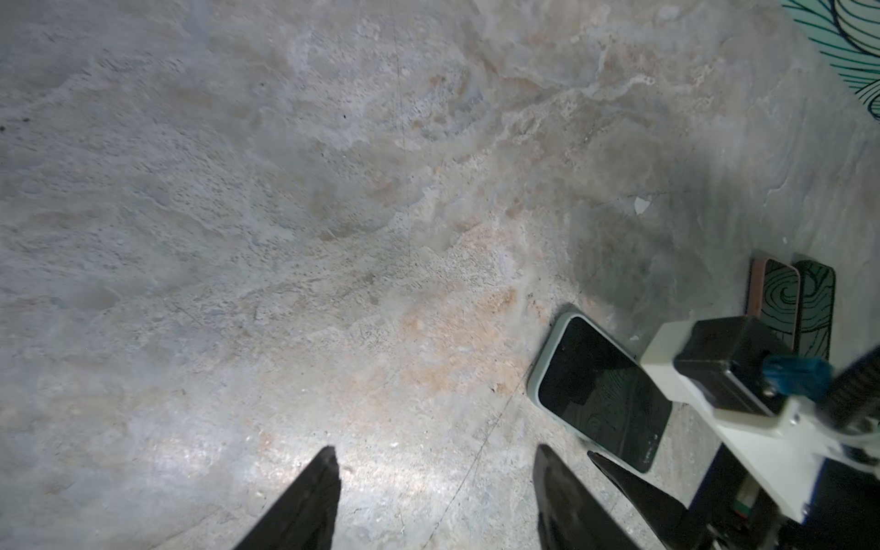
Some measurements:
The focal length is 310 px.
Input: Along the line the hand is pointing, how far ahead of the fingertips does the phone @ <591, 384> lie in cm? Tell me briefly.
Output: Roughly 12.2 cm.
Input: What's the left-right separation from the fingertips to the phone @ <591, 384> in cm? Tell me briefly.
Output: 12.8 cm to the right, approximately.
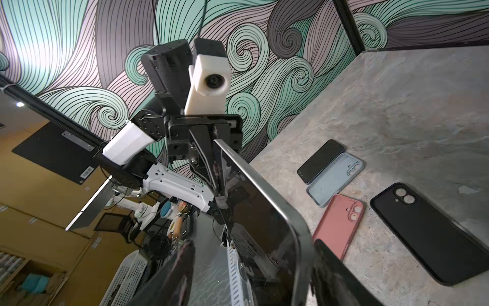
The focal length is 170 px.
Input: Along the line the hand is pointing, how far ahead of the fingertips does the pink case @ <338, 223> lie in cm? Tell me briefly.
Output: Roughly 21.1 cm.
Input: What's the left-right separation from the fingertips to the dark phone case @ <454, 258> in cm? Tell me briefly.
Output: 29.4 cm to the right, approximately.
